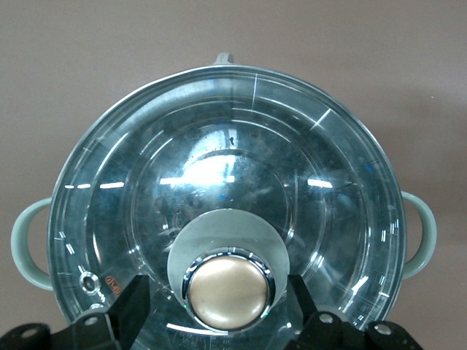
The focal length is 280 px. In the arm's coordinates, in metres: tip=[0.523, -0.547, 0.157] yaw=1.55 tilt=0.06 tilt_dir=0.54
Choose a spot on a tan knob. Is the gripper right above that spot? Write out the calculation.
Tan knob: pixel (225, 292)
Spot straight below the gripper: (218, 284)
Offset right in the image ≈ 0.005 m
Offset up in the image ≈ 0.011 m (as if seen from straight overhead; perspective puts the point's pixel below the landing spot)
Image right, in the arm's axes = (cos(yaw), sin(yaw)) = (cos(1.55), sin(1.55)) = (0.021, 1.000)
Image up, in the arm's axes = (-sin(yaw), cos(yaw)) = (-1.000, 0.021)
Move = offset right × image right + offset up × image up = 0.005 × (0.021, 1.000) + 0.011 × (-1.000, 0.021) = (-0.011, 0.005) m
Goal = tip + move = (0.523, -0.547) + (-0.011, 0.005) = (0.512, -0.542) m
Length of the move = √((-0.011)² + 0.005²) = 0.012 m
Lined up (within 0.02 m)? 0.012 < 0.02, so yes
